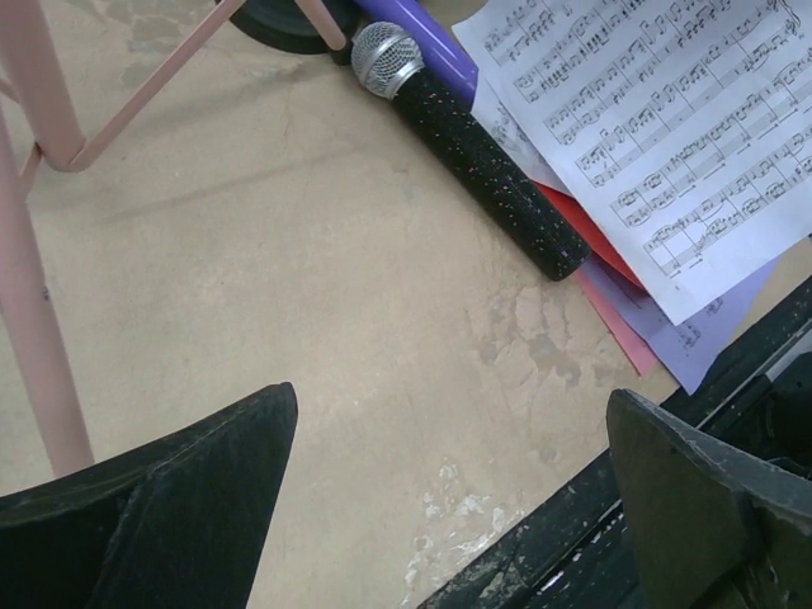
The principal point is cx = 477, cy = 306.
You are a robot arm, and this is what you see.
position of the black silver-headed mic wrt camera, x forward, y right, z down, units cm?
[39.0, -6.0, -16.6]
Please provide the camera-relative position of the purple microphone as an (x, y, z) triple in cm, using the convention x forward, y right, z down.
[42.3, -2.2, -18.8]
